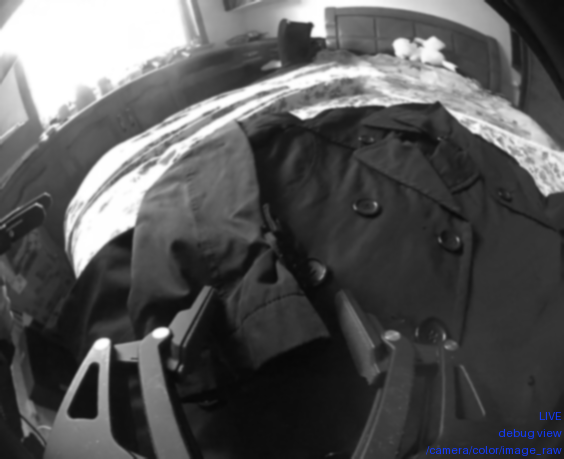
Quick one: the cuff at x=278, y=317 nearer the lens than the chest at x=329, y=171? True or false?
True
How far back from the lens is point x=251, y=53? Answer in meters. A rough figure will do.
Around 1.23 metres
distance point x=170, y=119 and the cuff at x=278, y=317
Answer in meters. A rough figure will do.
Around 0.75 metres
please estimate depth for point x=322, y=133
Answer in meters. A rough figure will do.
Around 0.27 metres
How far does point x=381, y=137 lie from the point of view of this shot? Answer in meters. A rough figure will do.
Around 0.27 metres
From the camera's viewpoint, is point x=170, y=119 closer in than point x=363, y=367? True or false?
False
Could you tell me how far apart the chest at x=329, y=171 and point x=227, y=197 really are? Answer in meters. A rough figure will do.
Around 0.12 metres
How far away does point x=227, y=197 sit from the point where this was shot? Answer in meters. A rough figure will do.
Around 0.18 metres
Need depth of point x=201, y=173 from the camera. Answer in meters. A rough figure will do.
Around 0.22 metres
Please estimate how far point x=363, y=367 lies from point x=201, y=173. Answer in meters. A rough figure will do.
Around 0.23 metres
